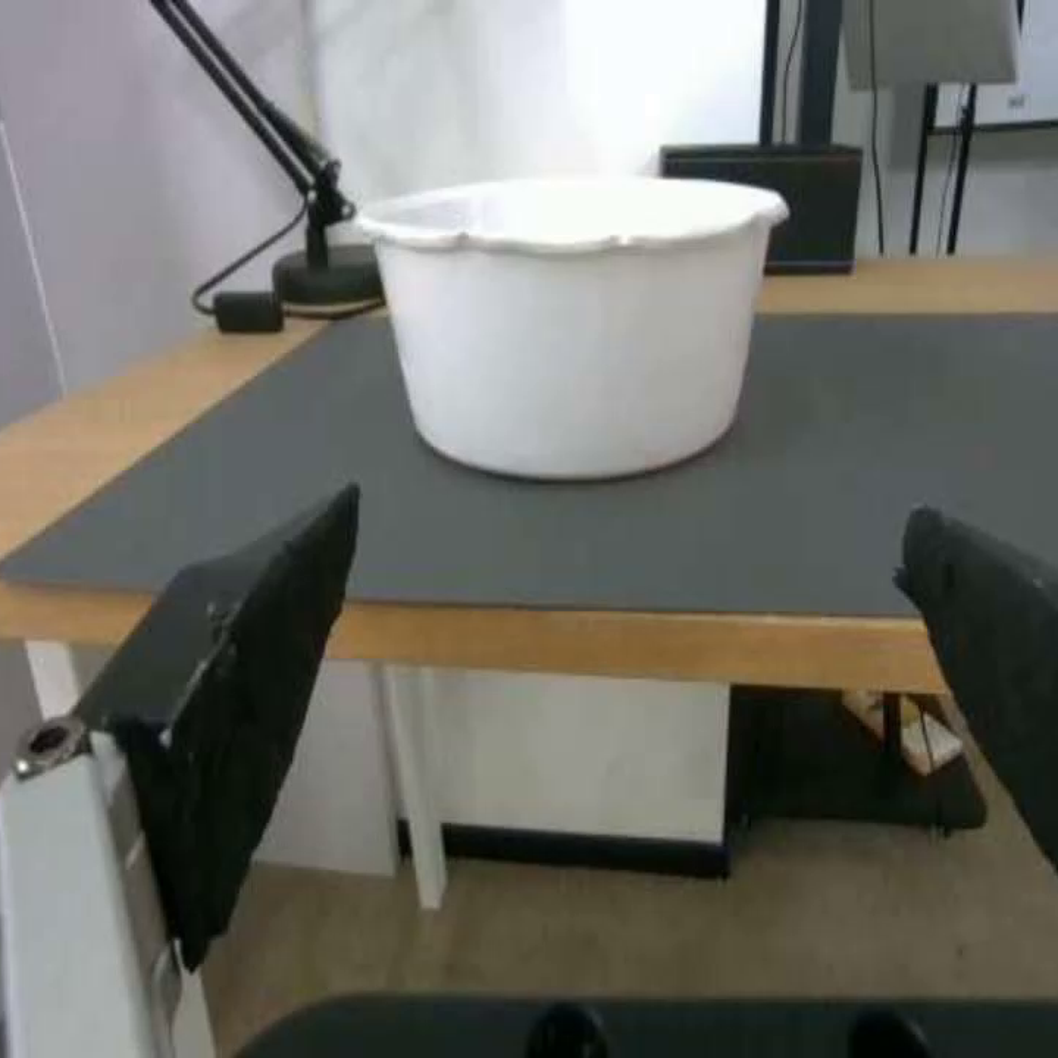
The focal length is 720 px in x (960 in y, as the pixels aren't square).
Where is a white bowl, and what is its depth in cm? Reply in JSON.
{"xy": [572, 313], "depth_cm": 32.8}
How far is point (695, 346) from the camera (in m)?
0.35
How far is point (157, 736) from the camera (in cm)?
7.7
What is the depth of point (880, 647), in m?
0.28
